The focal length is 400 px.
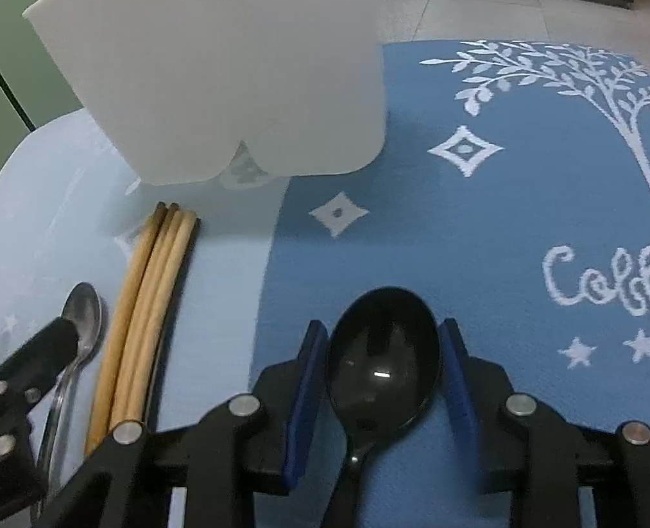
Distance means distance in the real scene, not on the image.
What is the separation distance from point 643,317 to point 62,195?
13.17 inches

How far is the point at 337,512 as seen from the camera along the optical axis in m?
0.096

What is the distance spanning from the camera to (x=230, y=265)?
0.162 meters

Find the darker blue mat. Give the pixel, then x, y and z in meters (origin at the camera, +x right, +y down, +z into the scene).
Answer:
(509,234), at (0.070, -0.011, 0.138)

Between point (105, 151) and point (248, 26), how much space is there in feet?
0.609

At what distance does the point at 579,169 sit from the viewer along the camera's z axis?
14.5cm

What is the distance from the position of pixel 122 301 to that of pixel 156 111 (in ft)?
0.277

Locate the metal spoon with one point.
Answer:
(82,310)

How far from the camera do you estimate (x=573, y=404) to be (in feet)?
0.331

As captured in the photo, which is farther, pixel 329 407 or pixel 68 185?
pixel 68 185

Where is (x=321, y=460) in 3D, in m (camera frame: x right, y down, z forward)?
(-0.003, 0.062, 0.114)

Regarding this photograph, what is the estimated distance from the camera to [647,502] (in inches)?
1.57

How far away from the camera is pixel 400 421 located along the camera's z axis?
0.106 metres

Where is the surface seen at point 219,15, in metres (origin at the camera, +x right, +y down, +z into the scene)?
(-0.039, -0.083, 0.111)

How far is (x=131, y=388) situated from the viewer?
136mm

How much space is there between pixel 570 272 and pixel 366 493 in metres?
0.104

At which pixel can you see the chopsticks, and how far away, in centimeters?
(149, 279), 16.3 centimeters

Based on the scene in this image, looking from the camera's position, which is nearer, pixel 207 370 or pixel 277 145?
pixel 207 370

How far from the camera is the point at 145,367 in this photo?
13.8 cm

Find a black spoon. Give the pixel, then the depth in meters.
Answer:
(381, 362), 0.110 meters

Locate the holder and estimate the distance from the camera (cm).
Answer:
(228,60), 13.1 cm
